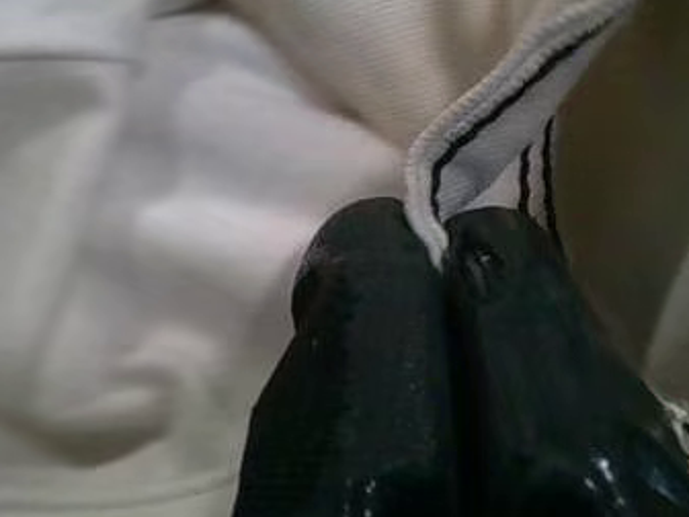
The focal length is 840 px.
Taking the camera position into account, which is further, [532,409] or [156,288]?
[156,288]

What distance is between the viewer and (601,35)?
77mm

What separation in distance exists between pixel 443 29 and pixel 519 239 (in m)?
0.044

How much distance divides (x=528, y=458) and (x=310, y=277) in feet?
0.087

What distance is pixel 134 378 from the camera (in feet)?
0.410

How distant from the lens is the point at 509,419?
65mm

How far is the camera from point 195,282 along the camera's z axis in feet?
0.408

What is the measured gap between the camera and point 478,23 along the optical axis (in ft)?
0.362

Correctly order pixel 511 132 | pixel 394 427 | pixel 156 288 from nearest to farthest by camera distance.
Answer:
pixel 394 427 < pixel 511 132 < pixel 156 288

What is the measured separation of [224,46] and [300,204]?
3.1cm

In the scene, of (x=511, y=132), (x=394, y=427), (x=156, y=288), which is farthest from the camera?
(x=156, y=288)

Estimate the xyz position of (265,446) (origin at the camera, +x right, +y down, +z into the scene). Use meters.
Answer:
(-0.006, 0.014, 0.066)

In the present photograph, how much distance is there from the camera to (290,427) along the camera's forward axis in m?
0.065

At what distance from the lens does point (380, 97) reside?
118 mm

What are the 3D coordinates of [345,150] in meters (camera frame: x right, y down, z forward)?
(0.000, -0.016, 0.125)

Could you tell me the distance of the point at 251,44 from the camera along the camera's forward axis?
0.134 meters

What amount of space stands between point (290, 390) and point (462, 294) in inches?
0.78

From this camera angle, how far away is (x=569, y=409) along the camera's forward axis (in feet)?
0.208

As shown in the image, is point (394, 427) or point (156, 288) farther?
point (156, 288)

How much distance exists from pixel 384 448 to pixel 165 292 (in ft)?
0.237

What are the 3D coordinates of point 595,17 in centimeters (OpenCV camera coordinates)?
(2.4, -2.3, 7.6)
